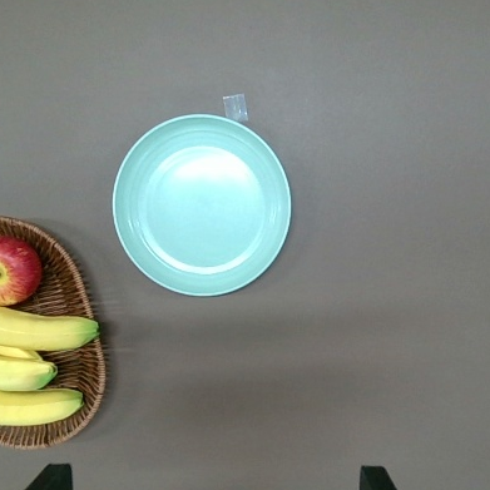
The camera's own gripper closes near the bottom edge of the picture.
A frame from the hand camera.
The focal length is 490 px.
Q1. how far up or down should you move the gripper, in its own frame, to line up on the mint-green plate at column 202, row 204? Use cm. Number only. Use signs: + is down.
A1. -12.7

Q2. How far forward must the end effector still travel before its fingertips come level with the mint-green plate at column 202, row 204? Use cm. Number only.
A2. 39.9

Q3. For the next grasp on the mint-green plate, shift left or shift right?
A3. left

